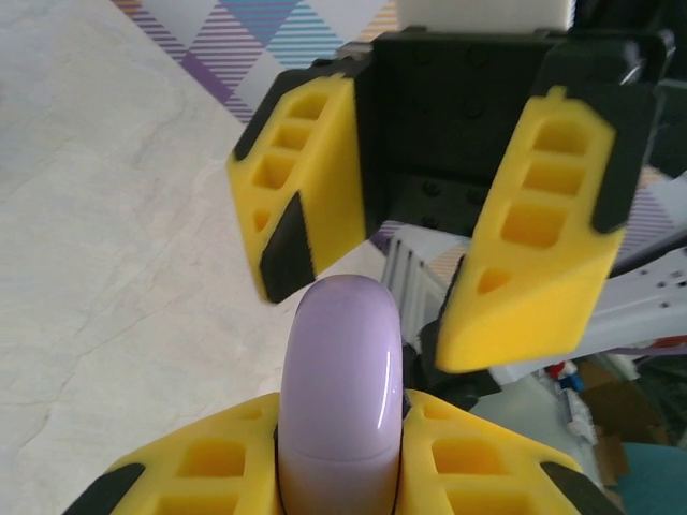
nearest to cam (the case @ (341, 376)|the surface at (339, 115)) ... the case @ (341, 376)
the surface at (471, 411) depth (from camera) ... 0.618 m
d(the surface at (175, 187), the case @ (341, 376)) ... 0.443 m
camera depth of the surface at (588, 447) ... 0.838 m
depth to the surface at (388, 72) ... 0.132 m
viewer distance to the surface at (359, 418) ... 0.060 m
the surface at (175, 187) distance to camera ... 0.457 m
